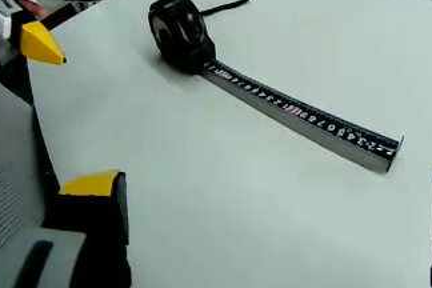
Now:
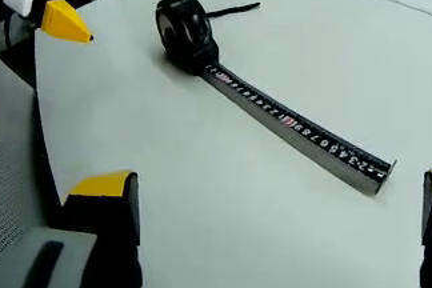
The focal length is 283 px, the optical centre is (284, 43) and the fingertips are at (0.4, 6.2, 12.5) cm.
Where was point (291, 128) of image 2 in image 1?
[296, 116]
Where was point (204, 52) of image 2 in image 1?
[201, 50]
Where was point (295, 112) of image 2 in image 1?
[299, 101]
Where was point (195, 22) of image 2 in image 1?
[190, 21]
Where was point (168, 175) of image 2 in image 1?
[166, 175]
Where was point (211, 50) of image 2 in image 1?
[207, 47]
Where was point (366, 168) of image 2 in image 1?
[375, 148]
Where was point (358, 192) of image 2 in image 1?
[367, 171]
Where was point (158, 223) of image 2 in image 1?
[155, 223]
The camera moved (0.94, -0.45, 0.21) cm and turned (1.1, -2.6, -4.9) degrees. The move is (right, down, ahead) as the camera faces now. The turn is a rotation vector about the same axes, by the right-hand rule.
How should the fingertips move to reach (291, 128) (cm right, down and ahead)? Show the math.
In image 1: (296, 116)
Lens distortion: small
Without the rotation = (296, 116) rotated by (-1.1, 2.6, 4.9) degrees = (302, 123)
Disparity in x = 302 - 291 = 11 px
Pixels from centre = 302 - 284 = 18 px
Depth = (focal length * move right - pixels from centre * move ahead) / disparity = (283 * 0.94 - 18 * 0.21) / 11 = (266.02 - 3.78) / 11 = 262.24 / 11 = 23.8 cm
Right of the camera: about 0.6 cm
Down from the camera: about 7.4 cm
Offset = (right, down, depth) - fingertips = (0.6, 7.4, 23.8) - (0.4, 6.2, 12.5) = (0.2, 1.2, 11.3) cm
Between the fingers? no
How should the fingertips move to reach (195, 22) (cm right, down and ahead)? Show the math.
In image 1: (190, 21)
Lens distortion: too large to triangulate
Depth by eye: about 30.9 cm
Right of the camera: about -10.1 cm
Down from the camera: about -2.4 cm
Offset = (right, down, depth) - fingertips = (-10.1, -2.4, 30.9) - (0.4, 6.2, 12.5) = (-10.5, -8.6, 18.4) cm
Between the fingers? no
